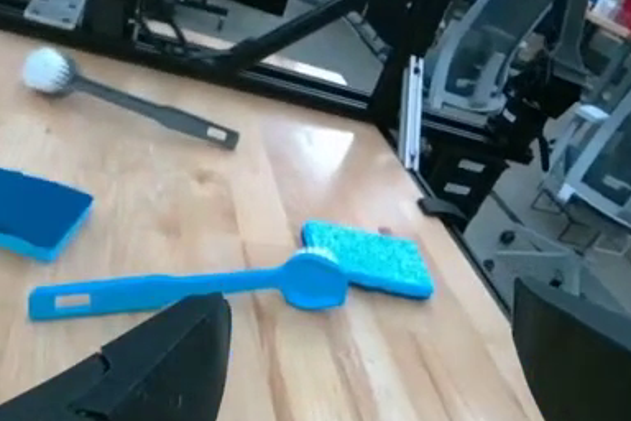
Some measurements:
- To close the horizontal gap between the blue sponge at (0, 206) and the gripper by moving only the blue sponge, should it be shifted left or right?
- right
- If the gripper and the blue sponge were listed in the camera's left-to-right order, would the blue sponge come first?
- yes
